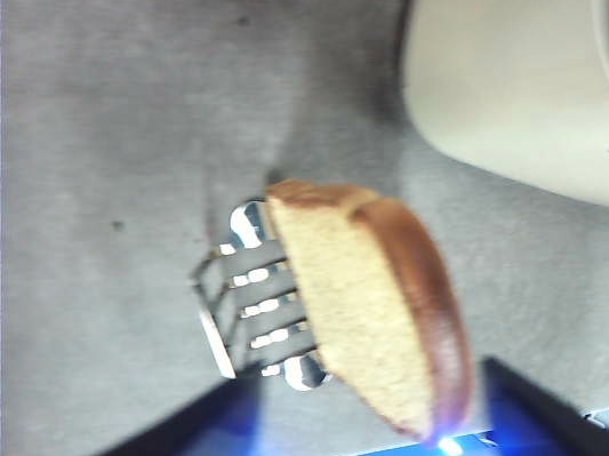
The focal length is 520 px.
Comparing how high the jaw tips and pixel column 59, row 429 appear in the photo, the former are higher.
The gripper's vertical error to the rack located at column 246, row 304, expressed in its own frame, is 2 inches down.
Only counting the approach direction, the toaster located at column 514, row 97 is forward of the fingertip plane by 3 inches.
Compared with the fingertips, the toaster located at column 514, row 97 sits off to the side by 2 inches to the right.
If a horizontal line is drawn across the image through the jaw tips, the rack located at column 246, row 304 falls above it.
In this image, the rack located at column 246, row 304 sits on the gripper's left.
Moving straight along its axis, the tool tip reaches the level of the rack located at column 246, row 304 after 6 inches.
